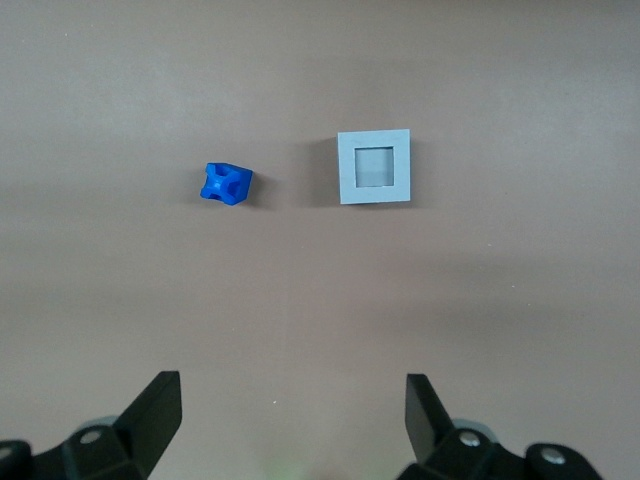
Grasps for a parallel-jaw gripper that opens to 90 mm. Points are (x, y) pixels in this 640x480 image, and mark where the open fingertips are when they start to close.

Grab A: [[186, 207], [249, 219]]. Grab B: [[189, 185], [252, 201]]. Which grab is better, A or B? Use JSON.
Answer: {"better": "B", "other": "misses"}

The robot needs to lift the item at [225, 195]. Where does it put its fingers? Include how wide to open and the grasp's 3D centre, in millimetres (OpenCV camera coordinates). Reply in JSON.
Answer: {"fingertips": [[214, 212], [234, 155]], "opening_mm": 81, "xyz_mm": [-132, -74, 506]}

